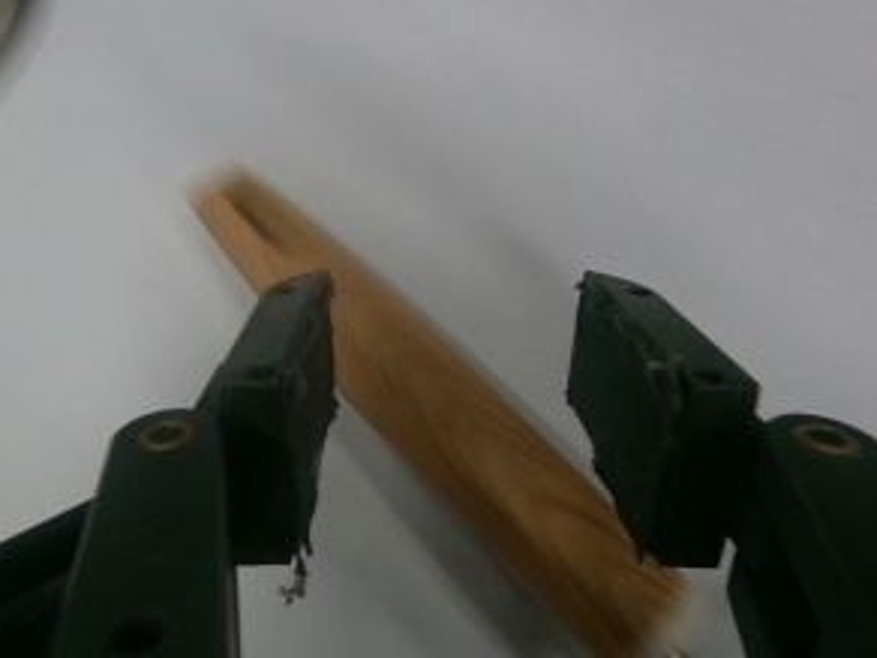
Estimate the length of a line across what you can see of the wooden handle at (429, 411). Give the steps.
Real span ≈ 2.2 cm
Edges: (394, 447), (472, 368)
Span in pixels = √((472 − 394)² + (447 − 368)²) = 111 px
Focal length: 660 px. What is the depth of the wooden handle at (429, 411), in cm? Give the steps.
Distance from the camera = focal length × real span ÷ span in pixels = 660 × 2.2 ÷ 111 = 13.1 cm
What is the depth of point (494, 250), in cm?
15.2
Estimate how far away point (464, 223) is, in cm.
15.4
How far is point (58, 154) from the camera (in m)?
0.156
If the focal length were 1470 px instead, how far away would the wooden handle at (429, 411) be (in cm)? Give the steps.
Distance from the camera = focal length × real span ÷ span in pixels = 1470 × 2.2 ÷ 111 = 29.1 cm
